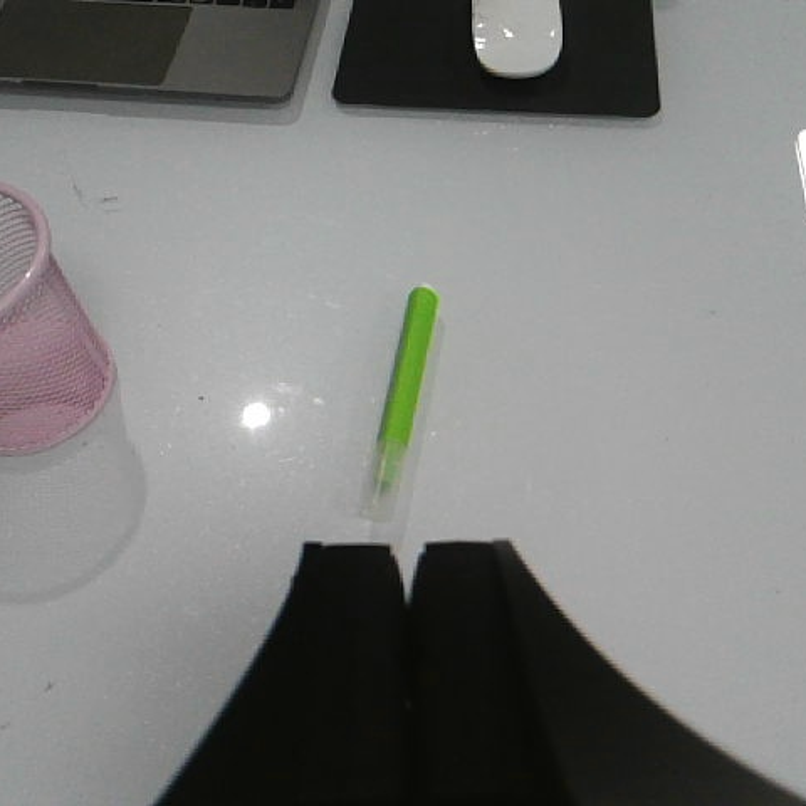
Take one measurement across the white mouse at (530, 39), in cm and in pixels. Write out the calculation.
Actual size ≈ 5.6 cm
Endpoints: (474, 39), (561, 39)
Apparent size = 561 - 474 = 87 px
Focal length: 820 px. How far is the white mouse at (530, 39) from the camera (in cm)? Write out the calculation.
Depth = focal length * actual size / apparent size = 820 * 5.6 / 87 = 52.8 cm
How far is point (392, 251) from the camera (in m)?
0.468
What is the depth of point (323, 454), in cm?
39.8
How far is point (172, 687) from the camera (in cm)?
34.0
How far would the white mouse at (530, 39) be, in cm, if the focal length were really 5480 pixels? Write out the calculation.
Depth = focal length * actual size / apparent size = 5480 * 5.6 / 87 = 352.7 cm
